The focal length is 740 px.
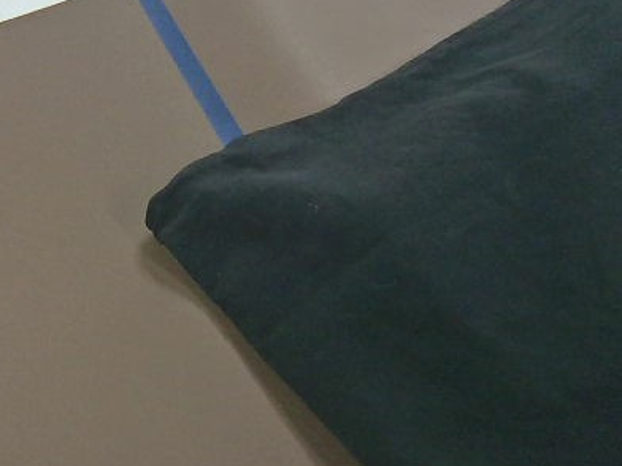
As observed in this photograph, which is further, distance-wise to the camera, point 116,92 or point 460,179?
point 116,92

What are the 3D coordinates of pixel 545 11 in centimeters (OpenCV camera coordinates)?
(10.8, -10.3, 34.9)

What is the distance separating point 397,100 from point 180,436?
161mm

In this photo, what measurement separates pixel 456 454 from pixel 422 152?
0.110 meters

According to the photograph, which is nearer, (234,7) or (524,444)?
(524,444)

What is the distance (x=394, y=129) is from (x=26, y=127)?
15.7cm

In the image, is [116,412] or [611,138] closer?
[116,412]

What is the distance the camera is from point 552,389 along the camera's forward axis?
0.256 meters

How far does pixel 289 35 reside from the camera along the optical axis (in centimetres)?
34.4

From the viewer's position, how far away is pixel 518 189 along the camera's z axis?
0.290 meters

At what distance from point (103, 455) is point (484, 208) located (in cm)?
16.2

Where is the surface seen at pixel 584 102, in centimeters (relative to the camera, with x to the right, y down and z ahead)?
(11.3, -5.5, 31.6)

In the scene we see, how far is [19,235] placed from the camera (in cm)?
28.4

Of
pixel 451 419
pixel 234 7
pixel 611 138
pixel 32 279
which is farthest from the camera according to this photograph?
pixel 234 7

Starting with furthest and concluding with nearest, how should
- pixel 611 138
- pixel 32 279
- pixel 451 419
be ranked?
pixel 611 138
pixel 32 279
pixel 451 419

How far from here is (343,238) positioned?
258 mm

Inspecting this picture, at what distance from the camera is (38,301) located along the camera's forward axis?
27.1 centimetres

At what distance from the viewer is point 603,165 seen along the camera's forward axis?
1.011 ft

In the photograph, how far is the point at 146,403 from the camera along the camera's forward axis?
256 millimetres

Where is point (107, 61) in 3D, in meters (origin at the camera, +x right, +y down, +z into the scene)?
(-0.094, -0.079, 0.330)

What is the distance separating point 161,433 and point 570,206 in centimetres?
17.4

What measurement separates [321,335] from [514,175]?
0.337 ft

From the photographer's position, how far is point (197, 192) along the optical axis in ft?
0.874
